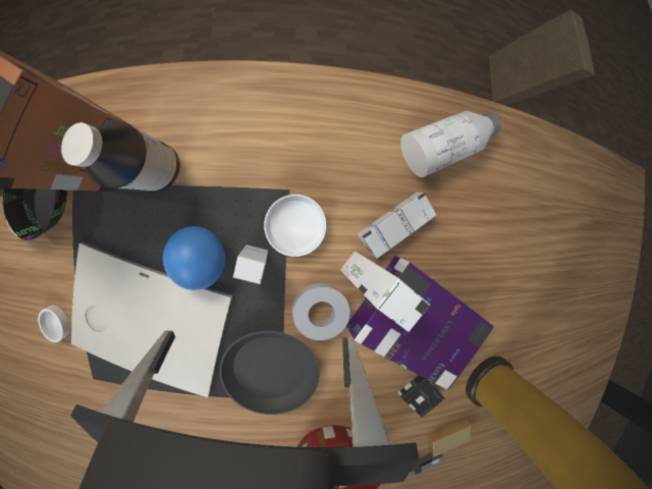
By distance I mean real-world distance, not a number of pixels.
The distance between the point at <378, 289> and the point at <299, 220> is 14.0 cm.
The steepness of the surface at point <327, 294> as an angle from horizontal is 0 deg.
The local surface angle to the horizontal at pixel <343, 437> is 82 deg.
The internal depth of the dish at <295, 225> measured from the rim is 1.4 cm.
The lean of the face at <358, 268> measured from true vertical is 0 deg.
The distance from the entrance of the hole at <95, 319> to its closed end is 0.3 cm.
